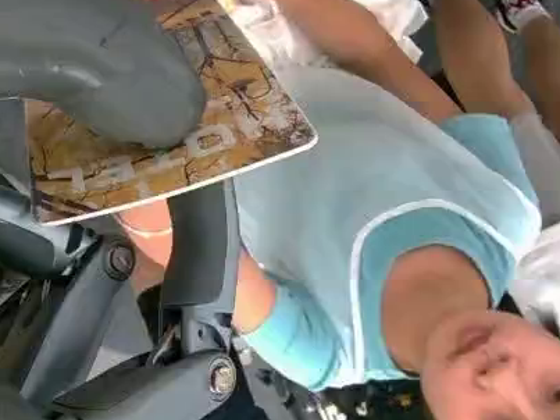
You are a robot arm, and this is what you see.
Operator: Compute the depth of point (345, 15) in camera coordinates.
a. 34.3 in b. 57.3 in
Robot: a.
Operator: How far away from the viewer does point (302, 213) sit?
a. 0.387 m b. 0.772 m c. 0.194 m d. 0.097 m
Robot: b.
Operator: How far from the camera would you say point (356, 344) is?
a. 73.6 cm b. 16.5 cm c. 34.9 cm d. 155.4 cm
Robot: a.
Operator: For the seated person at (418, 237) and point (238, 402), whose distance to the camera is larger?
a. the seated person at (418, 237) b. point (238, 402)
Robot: b.
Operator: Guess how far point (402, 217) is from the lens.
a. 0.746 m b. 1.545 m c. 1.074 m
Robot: a.
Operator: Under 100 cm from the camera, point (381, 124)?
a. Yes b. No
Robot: a.
